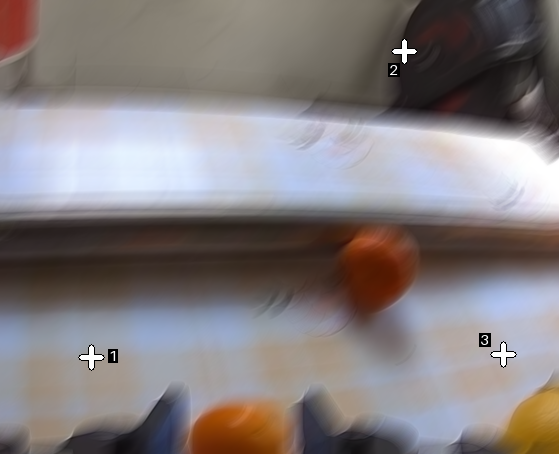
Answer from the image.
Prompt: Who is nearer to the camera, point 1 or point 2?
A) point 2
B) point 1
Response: B)

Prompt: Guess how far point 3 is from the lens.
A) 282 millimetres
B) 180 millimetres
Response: A)

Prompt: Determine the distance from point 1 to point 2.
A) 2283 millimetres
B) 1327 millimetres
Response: B)

